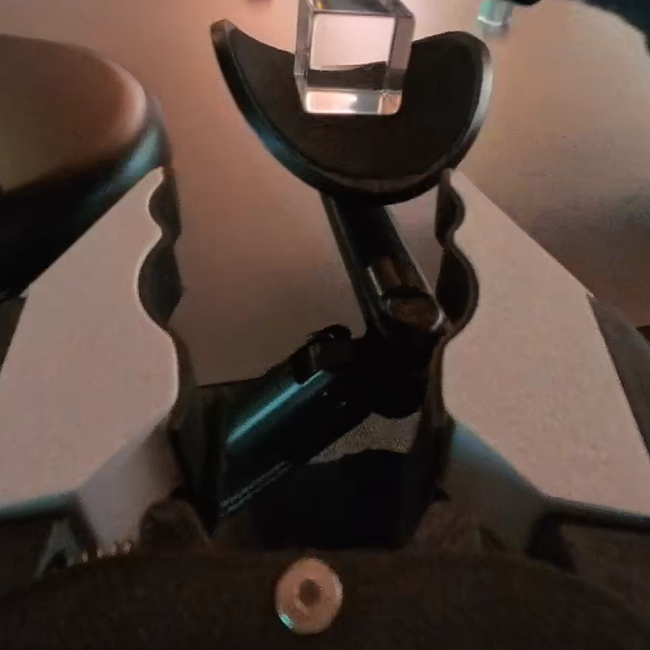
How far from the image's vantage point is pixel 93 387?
3.03 inches

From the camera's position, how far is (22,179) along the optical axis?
23.8cm

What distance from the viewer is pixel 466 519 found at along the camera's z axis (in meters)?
0.067

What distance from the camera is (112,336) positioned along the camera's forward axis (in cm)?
8.4

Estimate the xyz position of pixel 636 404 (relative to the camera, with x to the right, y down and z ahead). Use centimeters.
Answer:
(4.2, 0.9, 7.7)

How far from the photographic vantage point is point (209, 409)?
20.7cm

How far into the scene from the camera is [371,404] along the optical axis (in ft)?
0.564

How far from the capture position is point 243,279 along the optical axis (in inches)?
9.95

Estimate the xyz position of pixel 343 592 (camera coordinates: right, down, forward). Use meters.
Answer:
(0.002, 0.024, 0.057)

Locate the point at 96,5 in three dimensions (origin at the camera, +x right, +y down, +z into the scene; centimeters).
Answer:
(-21.9, -30.8, 46.0)

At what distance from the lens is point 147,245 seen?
10.1cm

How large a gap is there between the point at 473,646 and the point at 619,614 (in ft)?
0.047

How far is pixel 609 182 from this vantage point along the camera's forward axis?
340mm
